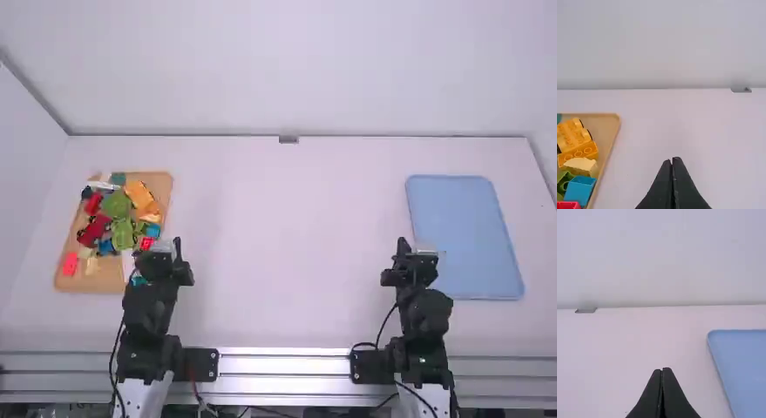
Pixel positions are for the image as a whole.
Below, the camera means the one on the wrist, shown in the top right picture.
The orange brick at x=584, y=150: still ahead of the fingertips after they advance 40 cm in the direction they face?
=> no
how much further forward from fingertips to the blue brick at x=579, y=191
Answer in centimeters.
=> The blue brick at x=579, y=191: 9.2 cm.
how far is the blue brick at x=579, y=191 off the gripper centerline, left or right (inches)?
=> I'd say 5.2 in left.
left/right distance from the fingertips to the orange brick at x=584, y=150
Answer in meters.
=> Close to 0.160 m left.
